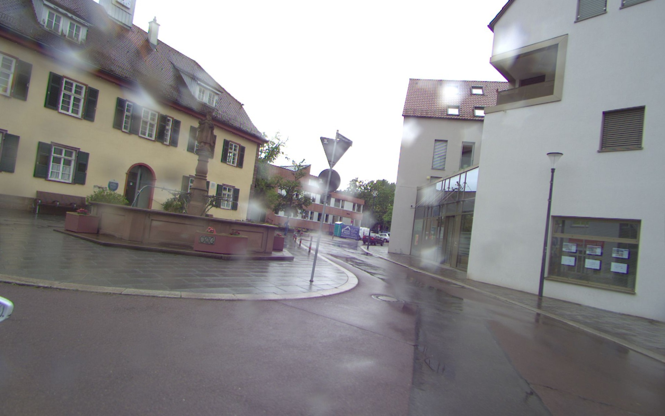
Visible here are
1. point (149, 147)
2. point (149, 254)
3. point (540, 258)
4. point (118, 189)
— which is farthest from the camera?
point (149, 147)

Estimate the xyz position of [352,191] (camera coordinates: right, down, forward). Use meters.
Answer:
(4.10, -5.70, 77.95)

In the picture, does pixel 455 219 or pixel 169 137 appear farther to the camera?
pixel 169 137

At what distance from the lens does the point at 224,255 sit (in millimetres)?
9558

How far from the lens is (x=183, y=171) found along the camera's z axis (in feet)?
70.3

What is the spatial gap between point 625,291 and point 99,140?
75.3 feet

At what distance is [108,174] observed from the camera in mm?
17762

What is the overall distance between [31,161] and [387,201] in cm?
6478

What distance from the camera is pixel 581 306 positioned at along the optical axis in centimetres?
1176

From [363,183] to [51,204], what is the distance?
66.9 m

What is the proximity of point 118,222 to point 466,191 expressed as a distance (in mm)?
15928

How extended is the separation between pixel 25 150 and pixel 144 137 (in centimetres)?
538

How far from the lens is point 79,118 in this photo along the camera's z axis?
1654cm

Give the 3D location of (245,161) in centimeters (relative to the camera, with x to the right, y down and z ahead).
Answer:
(-666, -406, 2568)

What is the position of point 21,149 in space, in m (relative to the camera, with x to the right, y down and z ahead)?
(-13.53, -2.82, 14.80)

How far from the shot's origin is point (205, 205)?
1286cm

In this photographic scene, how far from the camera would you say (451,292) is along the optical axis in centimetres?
1040

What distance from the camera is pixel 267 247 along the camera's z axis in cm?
1192

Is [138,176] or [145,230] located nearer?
[145,230]

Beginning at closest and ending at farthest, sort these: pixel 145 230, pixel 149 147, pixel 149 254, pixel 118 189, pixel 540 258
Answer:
pixel 149 254 → pixel 145 230 → pixel 540 258 → pixel 118 189 → pixel 149 147

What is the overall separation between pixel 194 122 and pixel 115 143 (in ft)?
16.8

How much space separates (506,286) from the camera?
13652 mm

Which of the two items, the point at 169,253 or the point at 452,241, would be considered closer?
the point at 169,253
